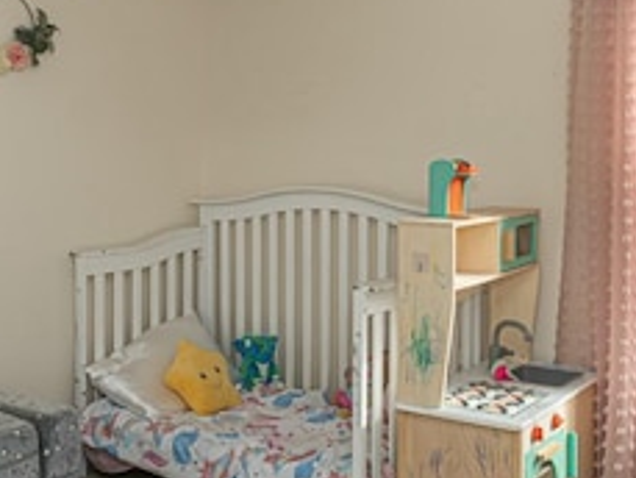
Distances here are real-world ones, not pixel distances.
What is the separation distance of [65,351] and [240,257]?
821 millimetres

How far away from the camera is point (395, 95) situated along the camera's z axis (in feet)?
12.0

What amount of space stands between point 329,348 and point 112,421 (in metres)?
0.90

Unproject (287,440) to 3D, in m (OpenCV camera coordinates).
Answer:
(-0.10, 0.69, 3.30)

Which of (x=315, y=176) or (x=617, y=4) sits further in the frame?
(x=315, y=176)

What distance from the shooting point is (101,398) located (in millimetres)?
3661

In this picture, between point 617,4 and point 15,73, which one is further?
point 15,73

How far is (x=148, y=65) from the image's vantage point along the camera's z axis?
4.00 m

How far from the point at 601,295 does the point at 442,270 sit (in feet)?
2.10

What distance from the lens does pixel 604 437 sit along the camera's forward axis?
3.05 m

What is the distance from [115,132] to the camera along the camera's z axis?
3.88m

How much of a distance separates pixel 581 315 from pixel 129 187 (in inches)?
76.1

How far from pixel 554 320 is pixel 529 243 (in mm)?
292

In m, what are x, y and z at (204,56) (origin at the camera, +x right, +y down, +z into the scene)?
(-0.53, -0.85, 4.26)

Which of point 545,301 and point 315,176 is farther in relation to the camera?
point 315,176

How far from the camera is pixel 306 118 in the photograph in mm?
3937

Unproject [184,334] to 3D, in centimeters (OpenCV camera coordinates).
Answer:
(-54, 38, 386)

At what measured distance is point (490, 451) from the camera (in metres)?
2.67

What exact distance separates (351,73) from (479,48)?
599mm

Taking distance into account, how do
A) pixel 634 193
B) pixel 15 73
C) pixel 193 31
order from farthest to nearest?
pixel 193 31
pixel 15 73
pixel 634 193

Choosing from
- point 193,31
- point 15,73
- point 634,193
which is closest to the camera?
point 634,193

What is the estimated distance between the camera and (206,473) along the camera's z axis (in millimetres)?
3216

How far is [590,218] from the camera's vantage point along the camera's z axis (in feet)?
10.0
